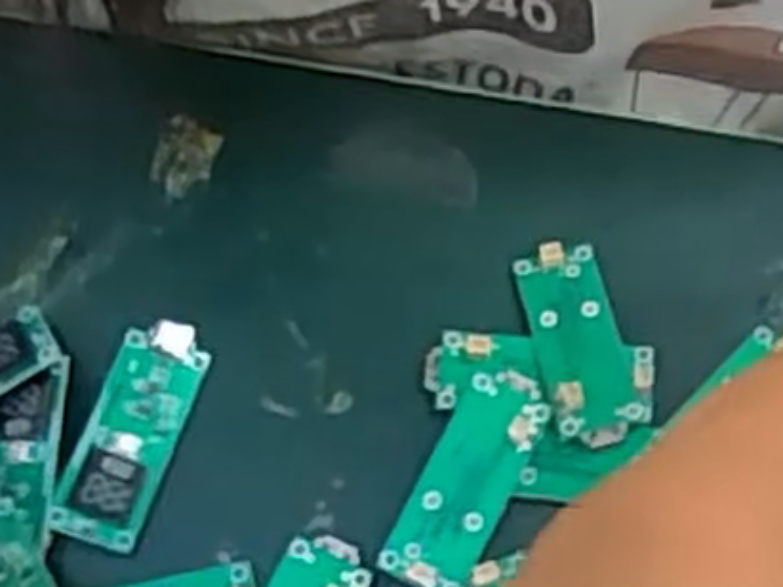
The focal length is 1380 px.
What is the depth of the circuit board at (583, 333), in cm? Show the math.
Edge pixels: (553, 241), (610, 446)
Real size ≈ 4.8 cm
Apparent size = √((610 − 553)² + (446 − 241)²) = 213 px
Distance from the camera = focal length × real size / apparent size = 1380 × 4.8 / 213 = 31.1 cm
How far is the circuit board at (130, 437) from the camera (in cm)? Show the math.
Edge pixels: (175, 321), (83, 543)
Real size ≈ 5.3 cm
Apparent size = √((175 − 83)² + (543 − 321)²) = 240 px
Distance from the camera = focal length × real size / apparent size = 1380 × 5.3 / 240 = 30.5 cm
